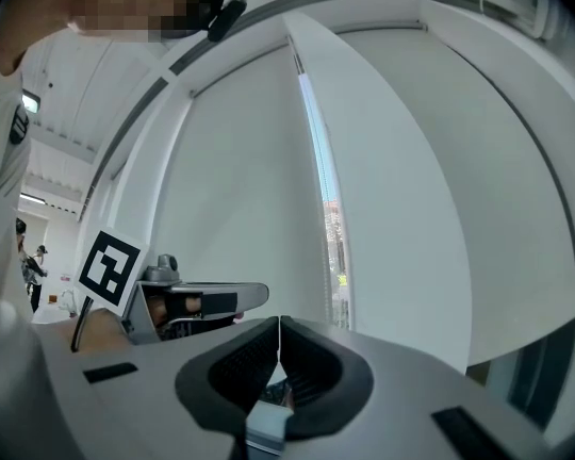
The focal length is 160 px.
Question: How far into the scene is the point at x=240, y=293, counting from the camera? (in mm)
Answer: 149

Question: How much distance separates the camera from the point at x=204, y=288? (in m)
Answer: 0.132

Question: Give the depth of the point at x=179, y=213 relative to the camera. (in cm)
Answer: 52.1

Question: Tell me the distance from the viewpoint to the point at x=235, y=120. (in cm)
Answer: 55.0

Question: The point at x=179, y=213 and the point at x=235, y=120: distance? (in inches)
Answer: 16.5

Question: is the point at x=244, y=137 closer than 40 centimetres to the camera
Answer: nope

